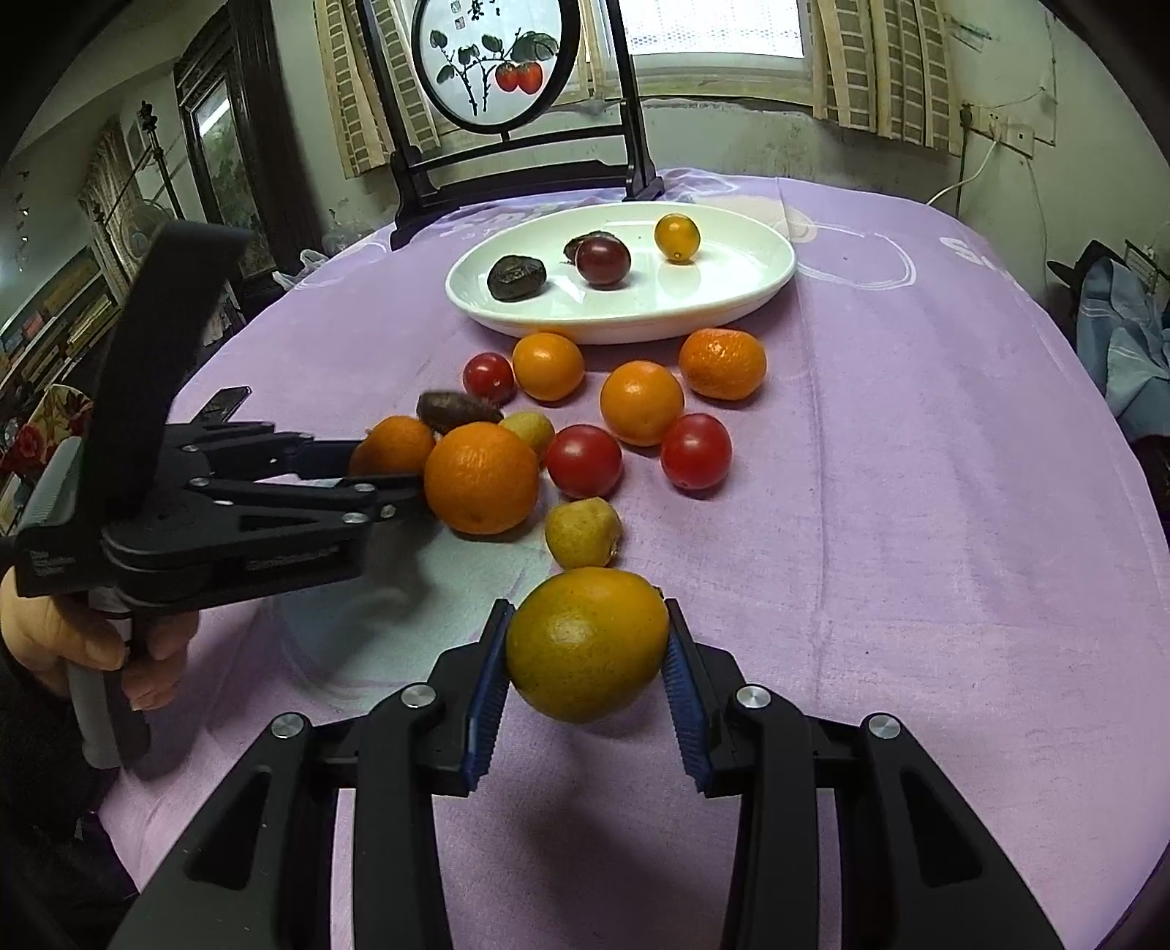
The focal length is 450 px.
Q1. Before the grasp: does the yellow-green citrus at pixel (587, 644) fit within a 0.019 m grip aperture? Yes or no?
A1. no

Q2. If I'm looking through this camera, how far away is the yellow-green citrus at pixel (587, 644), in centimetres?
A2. 9.2 cm

